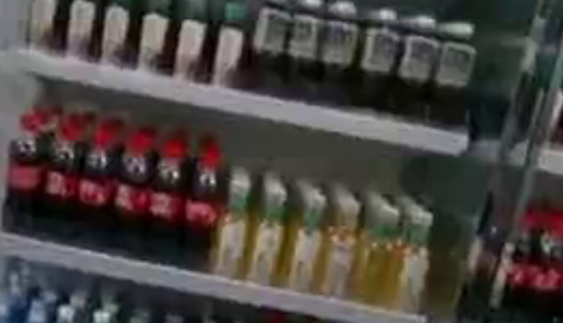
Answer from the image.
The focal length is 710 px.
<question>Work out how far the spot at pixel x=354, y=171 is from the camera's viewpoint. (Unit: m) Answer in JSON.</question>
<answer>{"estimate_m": 1.73}</answer>
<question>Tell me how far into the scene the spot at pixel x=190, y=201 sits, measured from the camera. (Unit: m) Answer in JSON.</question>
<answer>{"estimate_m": 1.38}</answer>
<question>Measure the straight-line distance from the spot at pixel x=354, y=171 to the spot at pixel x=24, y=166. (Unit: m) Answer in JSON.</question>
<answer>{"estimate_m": 0.77}</answer>
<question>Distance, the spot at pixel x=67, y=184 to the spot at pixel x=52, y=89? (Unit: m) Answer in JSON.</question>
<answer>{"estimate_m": 0.38}</answer>
